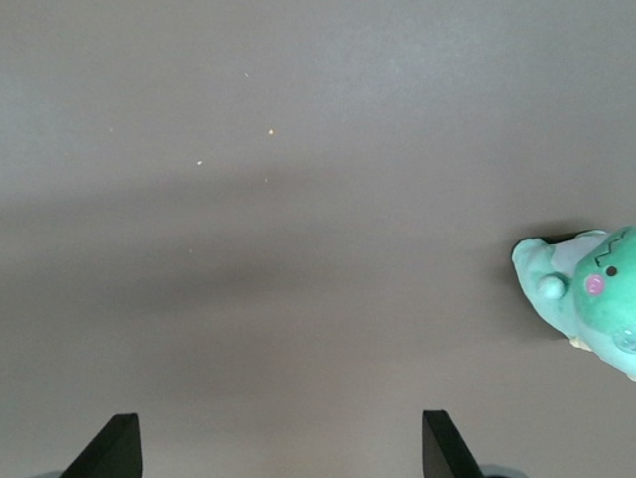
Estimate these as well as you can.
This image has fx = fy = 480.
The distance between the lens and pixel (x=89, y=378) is 573 millimeters.
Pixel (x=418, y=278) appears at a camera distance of 534 millimeters.
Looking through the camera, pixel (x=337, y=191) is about 512 millimeters away.
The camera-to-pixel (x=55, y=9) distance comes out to 472 millimeters.
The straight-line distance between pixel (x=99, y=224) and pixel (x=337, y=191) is 264 millimeters.
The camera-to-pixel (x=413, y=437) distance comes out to 585 millimeters.
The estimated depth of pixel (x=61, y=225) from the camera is 527 millimeters.
